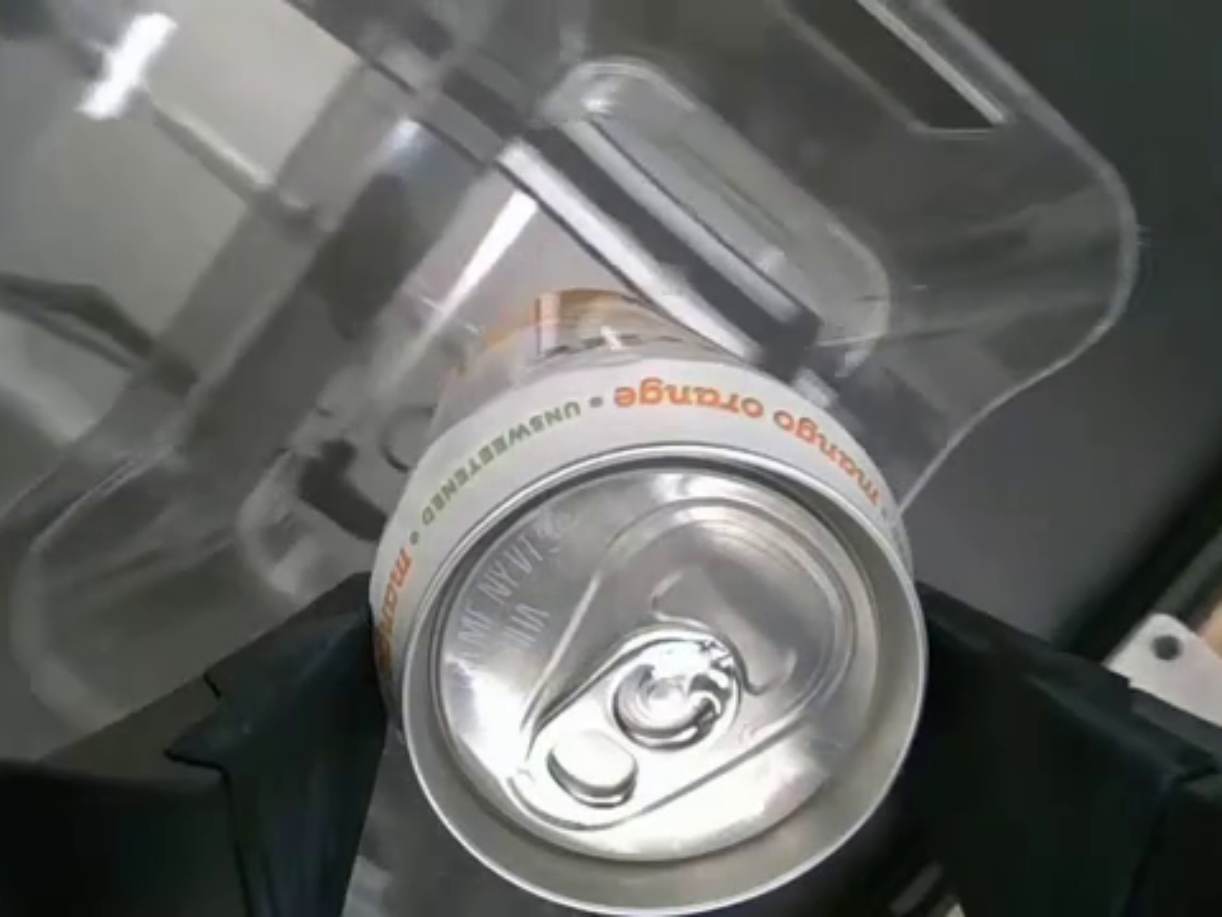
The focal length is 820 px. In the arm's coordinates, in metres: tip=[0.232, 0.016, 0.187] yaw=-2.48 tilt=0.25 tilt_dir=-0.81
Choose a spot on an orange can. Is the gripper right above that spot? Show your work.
Orange can: pixel (642, 625)
Where the gripper would land: (642, 601)
Gap right in the picture ~ -0.001 m
Gap up in the picture ~ 0.005 m (as if seen from straight overhead; perspective puts the point's pixel below the landing spot)
Picture right, in the arm's axes = (cos(yaw), sin(yaw)) = (cos(-2.48), sin(-2.48)) = (-0.789, -0.614)
Picture up, in the arm's axes = (-sin(yaw), cos(yaw)) = (0.614, -0.789)
Move = gap right * picture right + gap up * picture up = -0.001 * (-0.789, -0.614) + 0.005 * (0.614, -0.789) = (0.004, -0.003) m
Target = tip + move = (0.232, 0.016) + (0.004, -0.003) = (0.236, 0.013) m
Length of the move = sqrt(0.004**2 + (-0.003)**2) = 0.005 m
Lined up (within 0.02 m)? 0.005 < 0.02, so yes
